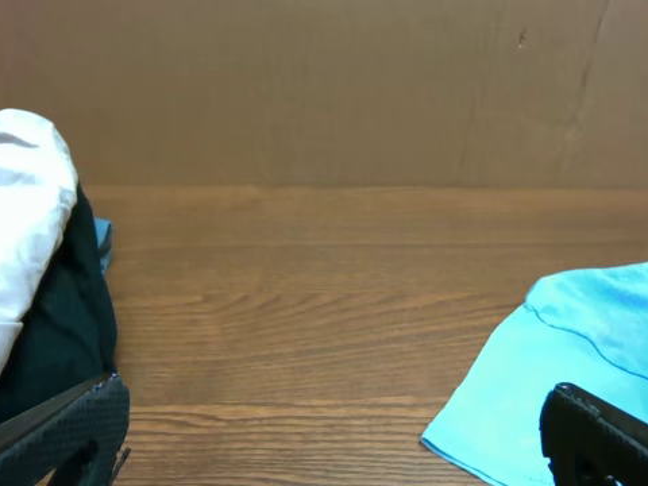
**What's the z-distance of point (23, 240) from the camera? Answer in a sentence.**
From where the picture was taken, point (23, 240) is about 273 mm away.

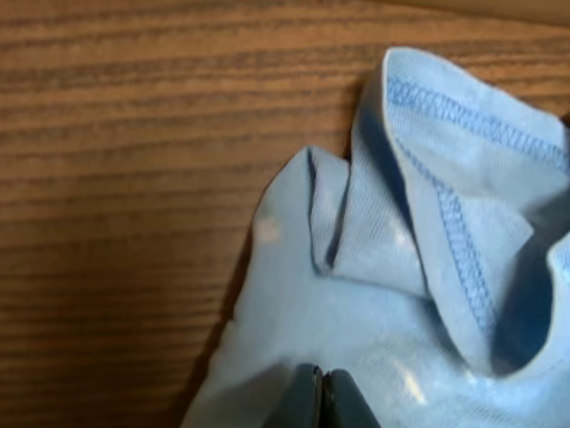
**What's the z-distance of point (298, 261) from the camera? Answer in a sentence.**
From where the picture was taken, point (298, 261) is about 121 mm away.

